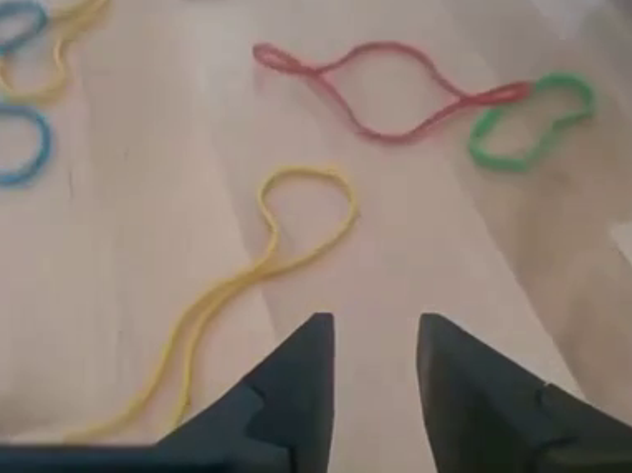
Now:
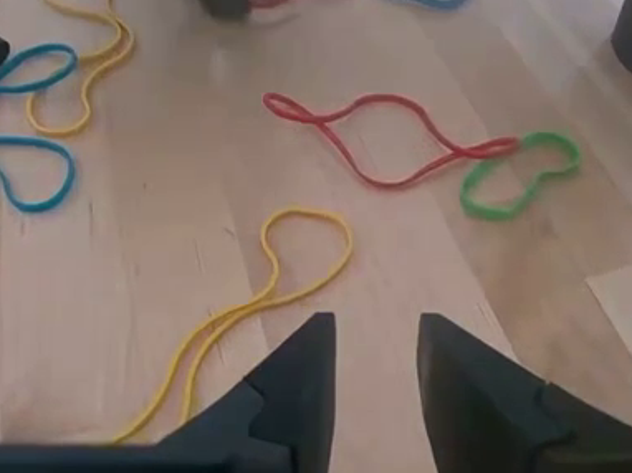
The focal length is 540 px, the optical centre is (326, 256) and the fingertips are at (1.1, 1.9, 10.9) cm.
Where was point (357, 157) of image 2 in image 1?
[357, 109]
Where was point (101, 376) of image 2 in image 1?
[91, 357]
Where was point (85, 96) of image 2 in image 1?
[58, 57]
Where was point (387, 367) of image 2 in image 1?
[392, 345]
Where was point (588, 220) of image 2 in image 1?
[606, 167]
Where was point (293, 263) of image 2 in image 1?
[293, 227]
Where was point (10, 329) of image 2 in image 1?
out of view
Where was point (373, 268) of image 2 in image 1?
[379, 228]
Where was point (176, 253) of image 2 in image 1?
[165, 222]
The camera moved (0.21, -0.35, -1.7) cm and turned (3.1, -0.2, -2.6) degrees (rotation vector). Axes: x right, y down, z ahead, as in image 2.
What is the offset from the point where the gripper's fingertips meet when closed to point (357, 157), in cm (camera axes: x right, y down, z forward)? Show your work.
In image 1: (357, 109)
Lens distortion: small, but the parallax is too slight for a reliable depth
Estimated depth ≈ 26.3 cm
Right of the camera = (x − centre x) × depth ÷ focal length = (357 − 326) × 26.3 ÷ 540 = 1.5 cm
Down from the camera = (y − centre y) × depth ÷ focal length = (157 − 256) × 26.3 ÷ 540 = -4.8 cm
From the fingertips = (right, down, depth) − fingertips = (1.5, -4.8, 26.3) − (1.1, 1.9, 10.9) = (0.4, -6.7, 15.4) cm
Between the fingers? no
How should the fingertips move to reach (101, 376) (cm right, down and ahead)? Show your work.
In image 1: (91, 357)
Lens distortion: small
Without the rotation = (91, 357) rotated by (-3.1, 0.2, 2.6) degrees = (86, 376)
Shift in x = 86 − 101 = -15 px
Pixels from centre = 86 − 326 = -240 px
Depth = (focal length × move right − pixels from centre × move ahead) ÷ shift = (540 × 0.21 − (-240) × (-1.7)) ÷ (-15) = (113.4 − 408) ÷ (-15) = -294.6 ÷ (-15) = 19.6 cm
Right of the camera = (x − centre x) × depth ÷ focal length = (101 − 326) × 19.6 ÷ 540 = -8.2 cm
Down from the camera = (y − centre y) × depth ÷ focal length = (376 − 256) × 19.6 ÷ 540 = 4.4 cm
From the fingertips = (right, down, depth) − fingertips = (-8.2, 4.4, 19.6) − (1.1, 1.9, 10.9) = (-9.3, 2.5, 8.7) cm
Between the fingers? no
